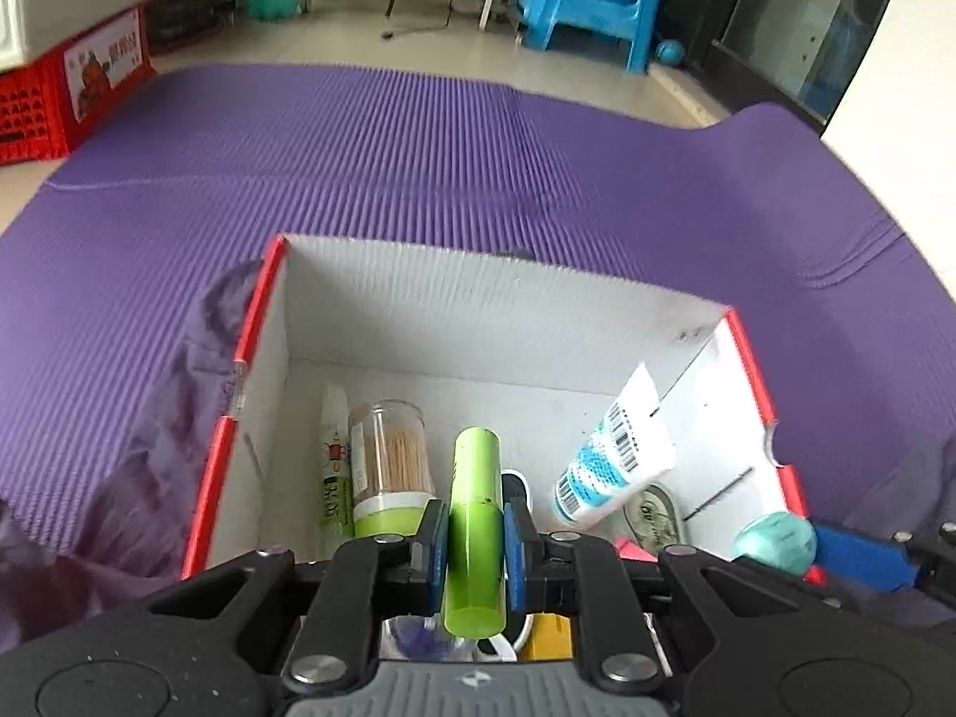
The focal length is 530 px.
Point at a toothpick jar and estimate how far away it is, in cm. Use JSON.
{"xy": [390, 458], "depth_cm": 27.9}
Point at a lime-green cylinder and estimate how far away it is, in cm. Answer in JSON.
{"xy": [476, 529], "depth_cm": 13.1}
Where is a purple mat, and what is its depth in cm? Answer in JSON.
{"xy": [481, 162], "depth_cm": 62.6}
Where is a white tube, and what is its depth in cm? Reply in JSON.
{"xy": [610, 458], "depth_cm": 25.7}
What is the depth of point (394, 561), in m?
0.097
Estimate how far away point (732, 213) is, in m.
0.703
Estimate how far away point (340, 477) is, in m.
0.289
